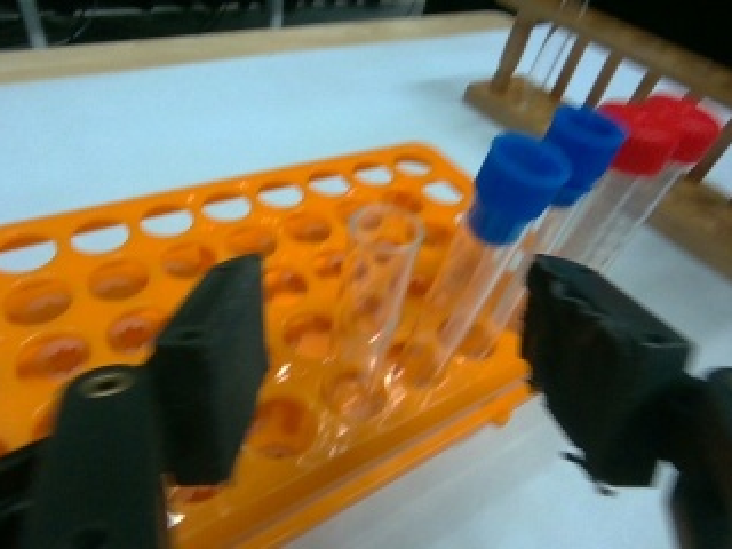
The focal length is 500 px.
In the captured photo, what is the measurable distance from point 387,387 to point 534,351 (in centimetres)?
5.5

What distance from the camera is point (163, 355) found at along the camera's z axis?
0.070 m

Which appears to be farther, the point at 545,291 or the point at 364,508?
the point at 364,508

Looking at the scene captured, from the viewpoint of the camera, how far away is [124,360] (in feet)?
0.443

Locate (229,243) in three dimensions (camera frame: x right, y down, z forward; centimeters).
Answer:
(-4.8, -1.1, 17.5)

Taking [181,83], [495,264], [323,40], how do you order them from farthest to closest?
1. [323,40]
2. [181,83]
3. [495,264]

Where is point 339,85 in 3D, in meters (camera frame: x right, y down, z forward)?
(-0.021, -0.146, 0.385)

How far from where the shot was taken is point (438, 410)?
0.467 ft

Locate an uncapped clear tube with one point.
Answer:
[374,293]

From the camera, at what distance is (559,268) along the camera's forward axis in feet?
0.317

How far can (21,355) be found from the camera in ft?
0.427

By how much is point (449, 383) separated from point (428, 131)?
0.249 meters

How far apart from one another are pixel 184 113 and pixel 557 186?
0.937 feet

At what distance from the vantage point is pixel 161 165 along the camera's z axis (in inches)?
10.85

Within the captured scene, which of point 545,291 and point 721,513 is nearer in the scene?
point 721,513

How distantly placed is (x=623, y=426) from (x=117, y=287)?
0.479 feet

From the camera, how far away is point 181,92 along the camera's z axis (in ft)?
1.100

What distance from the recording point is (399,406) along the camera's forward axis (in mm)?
139
